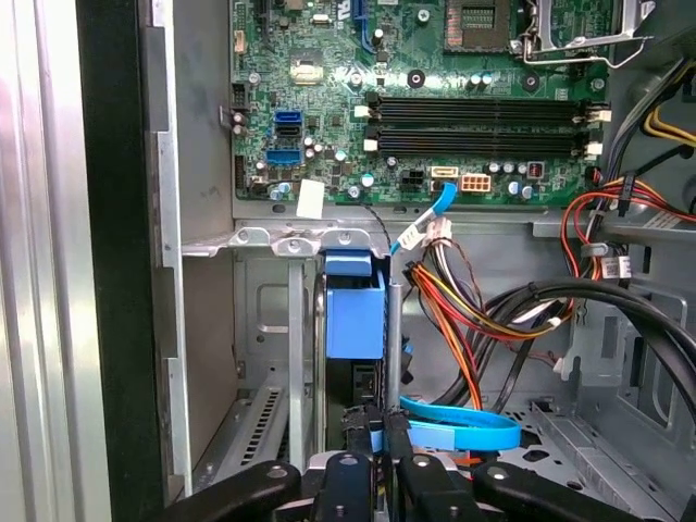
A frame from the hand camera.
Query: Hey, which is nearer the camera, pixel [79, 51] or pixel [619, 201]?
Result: Pixel [79, 51].
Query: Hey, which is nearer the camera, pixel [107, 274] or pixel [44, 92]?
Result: Pixel [107, 274].
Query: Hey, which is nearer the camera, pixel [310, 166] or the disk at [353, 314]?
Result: The disk at [353, 314].
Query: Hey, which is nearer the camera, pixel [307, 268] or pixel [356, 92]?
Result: Pixel [307, 268].
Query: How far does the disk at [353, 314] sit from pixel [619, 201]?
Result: 19.1 centimetres.
